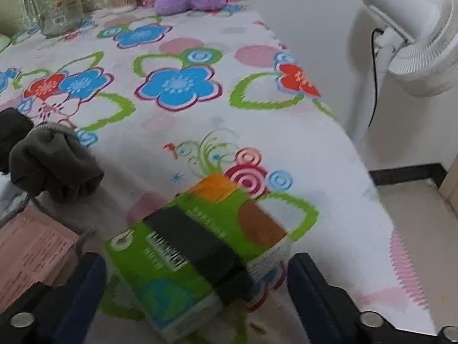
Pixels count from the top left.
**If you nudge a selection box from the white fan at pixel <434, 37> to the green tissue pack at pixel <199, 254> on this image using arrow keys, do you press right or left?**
left

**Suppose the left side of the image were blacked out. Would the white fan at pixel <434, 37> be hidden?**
no

